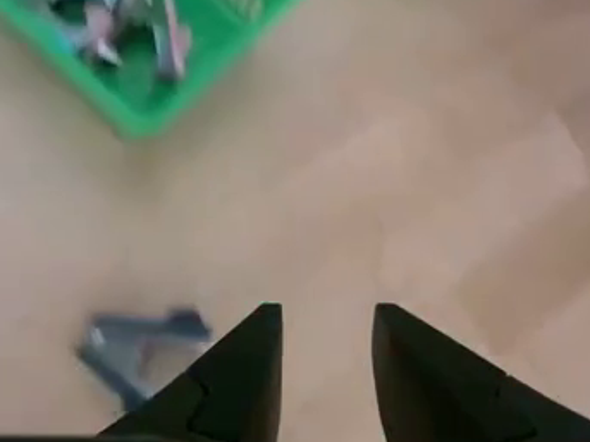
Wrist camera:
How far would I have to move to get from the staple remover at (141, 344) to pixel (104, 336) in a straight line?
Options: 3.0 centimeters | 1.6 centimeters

1.6 centimeters

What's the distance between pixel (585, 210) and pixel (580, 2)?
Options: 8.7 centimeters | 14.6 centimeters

14.6 centimeters

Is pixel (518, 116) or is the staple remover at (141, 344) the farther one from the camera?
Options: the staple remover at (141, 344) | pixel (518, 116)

pixel (518, 116)

